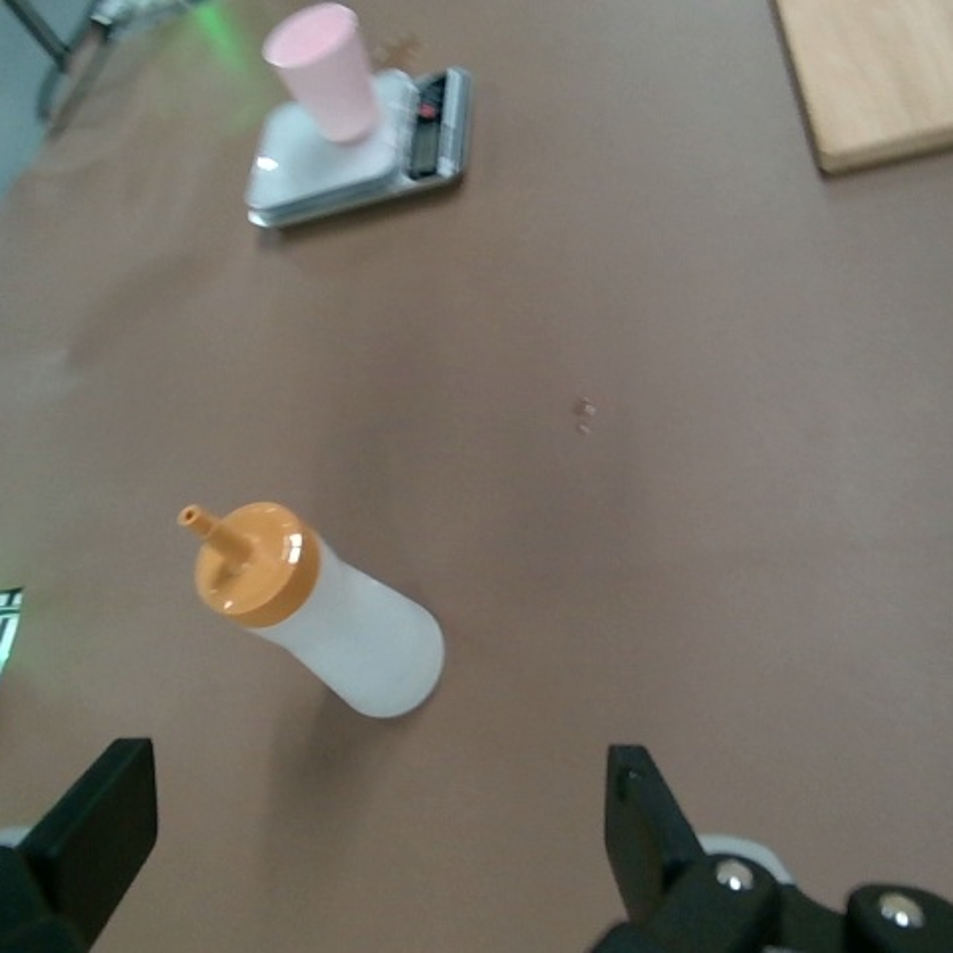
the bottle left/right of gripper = left
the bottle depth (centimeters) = 32
